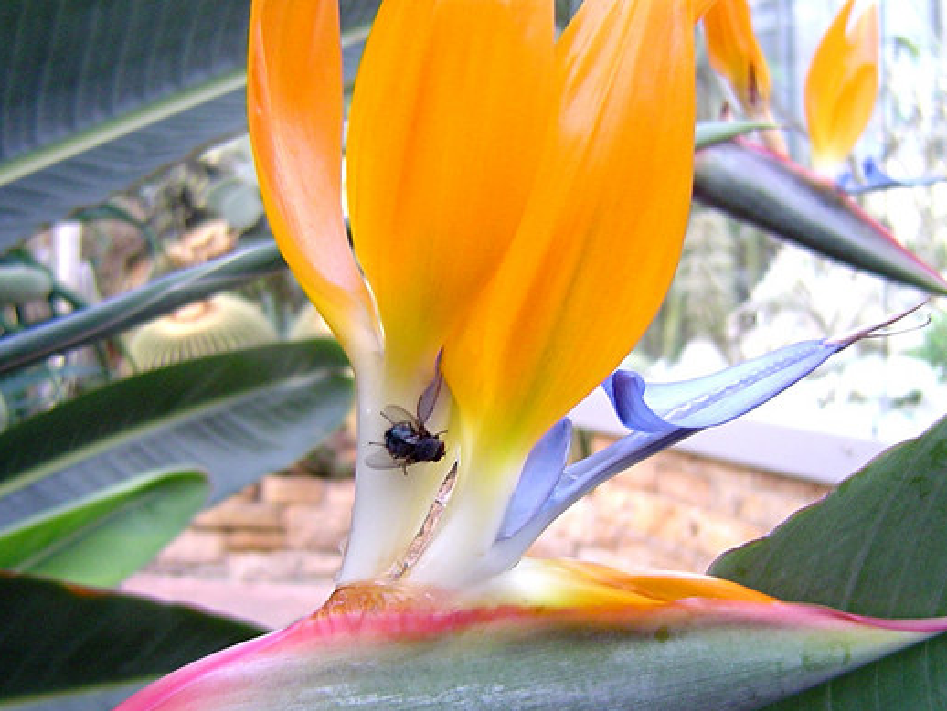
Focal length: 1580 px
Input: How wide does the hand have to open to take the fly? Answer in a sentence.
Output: It's about 0.5 in across.
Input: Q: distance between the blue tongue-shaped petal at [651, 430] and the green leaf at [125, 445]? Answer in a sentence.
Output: My estimate is 14.6 in.
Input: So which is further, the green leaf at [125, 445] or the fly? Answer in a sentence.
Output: The green leaf lies farther out.
